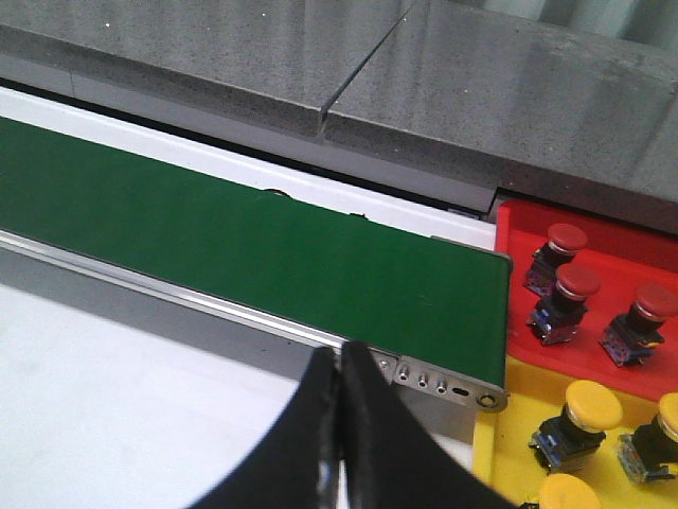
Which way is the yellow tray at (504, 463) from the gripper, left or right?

Right

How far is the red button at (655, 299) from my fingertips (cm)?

43.3 cm

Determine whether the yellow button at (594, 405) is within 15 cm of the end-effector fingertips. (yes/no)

No

